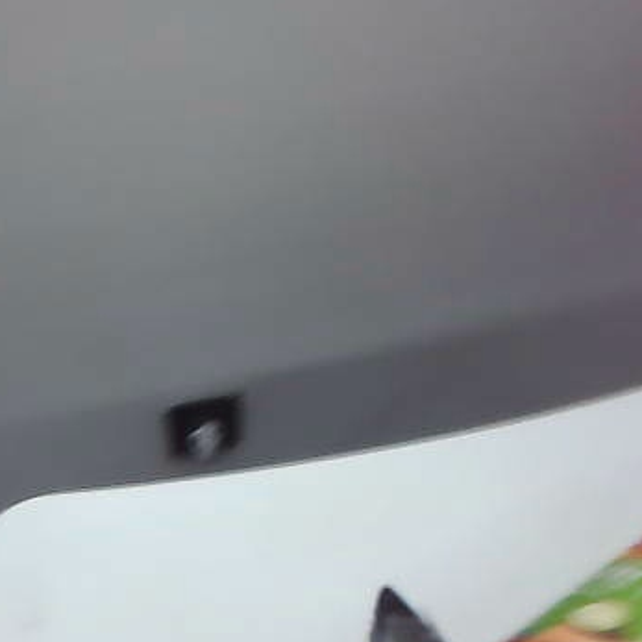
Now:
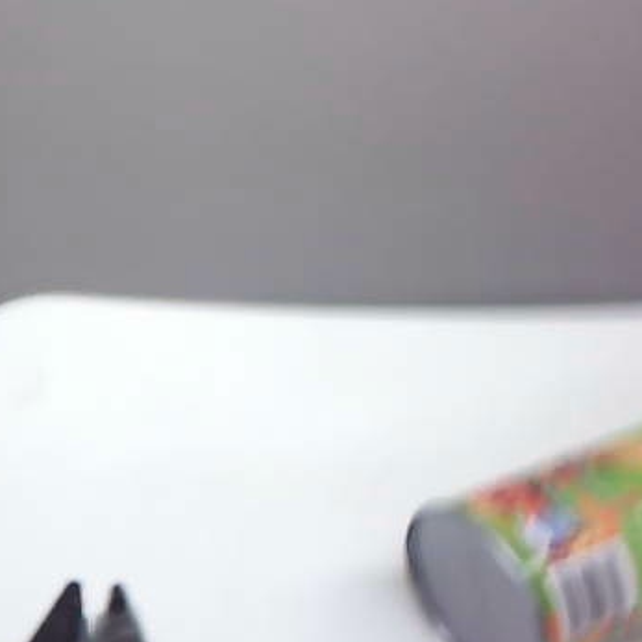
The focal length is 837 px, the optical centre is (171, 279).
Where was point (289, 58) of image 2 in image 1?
[214, 175]
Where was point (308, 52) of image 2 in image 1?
[230, 167]
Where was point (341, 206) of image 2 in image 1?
[286, 289]
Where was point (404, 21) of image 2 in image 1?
[314, 126]
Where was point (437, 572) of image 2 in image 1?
out of view
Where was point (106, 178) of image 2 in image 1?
[63, 306]
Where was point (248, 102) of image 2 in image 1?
[184, 218]
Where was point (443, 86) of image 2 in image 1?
[360, 172]
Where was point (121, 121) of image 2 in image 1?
[67, 255]
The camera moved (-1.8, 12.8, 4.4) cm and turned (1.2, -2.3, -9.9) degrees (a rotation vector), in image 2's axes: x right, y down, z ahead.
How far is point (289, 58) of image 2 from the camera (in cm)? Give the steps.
Same point in image 1: (214, 175)
Lens distortion: small
With the camera's turn undone = (214, 175) rotated by (-1.2, 2.3, 9.9) degrees = (263, 204)
Shift in y = 204 - 58 = 146 px
Pixels from centre = 204 - 279 = -75 px
Depth = (focal length * move down - pixels from centre * move ahead) / shift = (837 * 12.8 - (-75) * 4.4) / 146 = (10713.6 - (-330)) / 146 = 11043.6 / 146 = 75.6 cm
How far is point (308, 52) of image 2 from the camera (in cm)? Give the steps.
Same point in image 1: (230, 167)
Lens distortion: small
With the camera's turn undone = (230, 167) rotated by (-1.2, 2.3, 9.9) degrees = (280, 199)
Shift in y = 199 - 52 = 147 px
Pixels from centre = 199 - 279 = -80 px
Depth = (focal length * move down - pixels from centre * move ahead) / shift = (837 * 12.8 - (-80) * 4.4) / 147 = (10713.6 - (-352)) / 147 = 11065.6 / 147 = 75.3 cm
